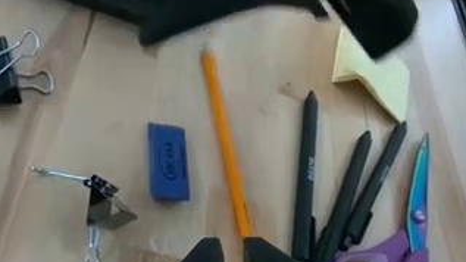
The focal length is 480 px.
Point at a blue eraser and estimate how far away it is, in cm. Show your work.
Pixel: (168, 159)
Edges: (149, 163), (187, 160)
Size in the image = sqrt((187 - 149)^2 + (163 - 160)^2) = 38 px
Physical size ≈ 2.2 cm
Distance from the camera = focal length * physical size / size in the image = 480 * 2.2 / 38 = 27.8 cm
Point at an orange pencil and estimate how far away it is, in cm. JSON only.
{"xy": [227, 147], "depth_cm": 28.6}
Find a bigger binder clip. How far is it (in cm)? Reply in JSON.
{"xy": [3, 65], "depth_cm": 24.2}
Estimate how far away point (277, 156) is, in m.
0.303
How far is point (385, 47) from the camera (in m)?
0.203
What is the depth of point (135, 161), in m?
0.259
